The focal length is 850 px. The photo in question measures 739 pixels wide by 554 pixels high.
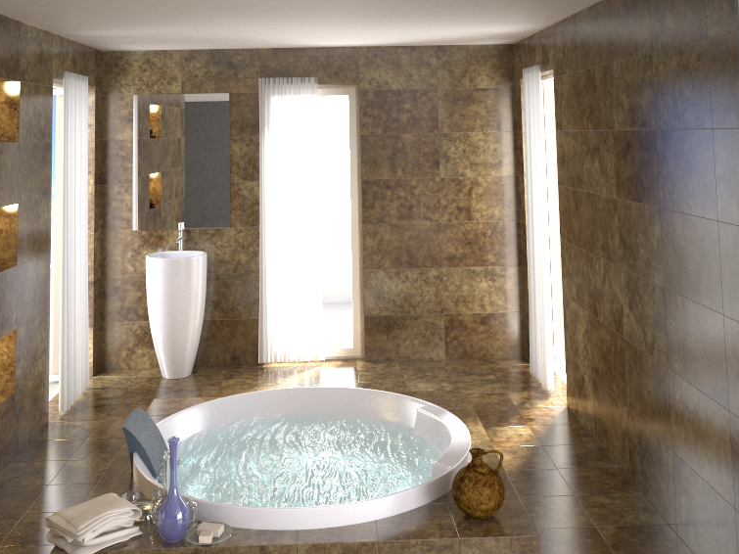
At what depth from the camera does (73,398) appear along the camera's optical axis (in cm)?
611

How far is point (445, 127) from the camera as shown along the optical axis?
22.2ft

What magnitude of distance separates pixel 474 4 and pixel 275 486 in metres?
2.68

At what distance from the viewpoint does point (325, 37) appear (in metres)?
5.97

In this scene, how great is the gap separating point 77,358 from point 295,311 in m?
1.66

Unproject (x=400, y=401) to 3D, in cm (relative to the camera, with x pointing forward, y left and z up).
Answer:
(547, -19, -72)

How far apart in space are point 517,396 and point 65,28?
3.87 metres

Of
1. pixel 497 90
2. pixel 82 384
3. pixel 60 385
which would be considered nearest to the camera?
pixel 60 385

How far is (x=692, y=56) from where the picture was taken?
340 cm

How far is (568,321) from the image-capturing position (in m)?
5.72

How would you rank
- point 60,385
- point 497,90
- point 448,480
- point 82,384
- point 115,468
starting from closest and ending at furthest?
1. point 448,480
2. point 115,468
3. point 60,385
4. point 82,384
5. point 497,90

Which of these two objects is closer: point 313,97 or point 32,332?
point 32,332

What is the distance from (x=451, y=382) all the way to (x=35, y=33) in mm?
3751

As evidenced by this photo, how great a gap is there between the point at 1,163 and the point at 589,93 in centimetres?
336

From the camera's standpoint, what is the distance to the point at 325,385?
6473 mm

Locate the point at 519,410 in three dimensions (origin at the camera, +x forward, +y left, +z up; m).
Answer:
(5.86, -0.96, -0.82)

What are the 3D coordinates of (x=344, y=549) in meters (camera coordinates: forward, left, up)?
(3.87, 0.11, -1.08)

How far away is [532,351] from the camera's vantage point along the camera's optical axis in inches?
256

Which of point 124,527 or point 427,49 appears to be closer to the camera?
point 124,527

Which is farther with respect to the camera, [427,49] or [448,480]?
[427,49]

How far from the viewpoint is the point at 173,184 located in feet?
22.2

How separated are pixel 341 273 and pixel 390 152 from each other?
2.94m

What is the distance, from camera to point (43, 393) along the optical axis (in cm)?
566
